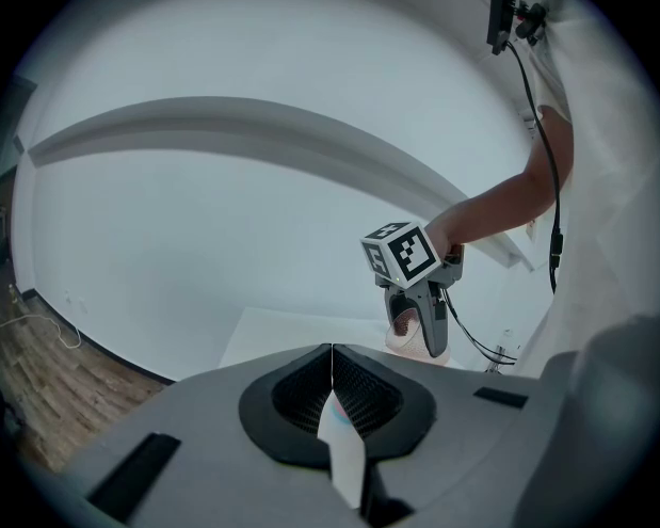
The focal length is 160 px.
Depth estimate for point (336, 410), please.

Approximately 26.7cm.

delta depth point (344, 315) vs point (195, 259)?

Approximately 19.4cm.

Quick one: depth of point (279, 317)?

Approximately 58.9cm.

distance camera point (275, 266)

Approximately 65.2cm.

Could you tell me how far apart point (275, 266) and point (336, 410) really are?

Approximately 54.2cm.

Based on this photo, what's the distance between point (195, 259) and point (291, 136)?

Approximately 65.8cm.

